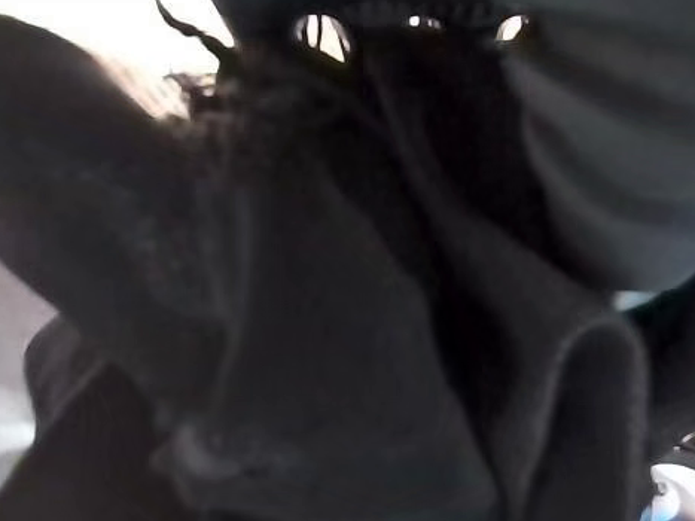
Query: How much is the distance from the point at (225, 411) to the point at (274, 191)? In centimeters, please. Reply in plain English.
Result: Approximately 3.3 cm.
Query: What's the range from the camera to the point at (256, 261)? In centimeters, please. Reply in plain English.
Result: I'd estimate 6.9 cm.
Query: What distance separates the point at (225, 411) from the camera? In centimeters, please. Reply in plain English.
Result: It's about 6.9 cm away.
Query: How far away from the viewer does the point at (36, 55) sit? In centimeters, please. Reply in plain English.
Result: About 7.2 cm.
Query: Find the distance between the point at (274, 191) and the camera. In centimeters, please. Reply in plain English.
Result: Approximately 7.0 cm.
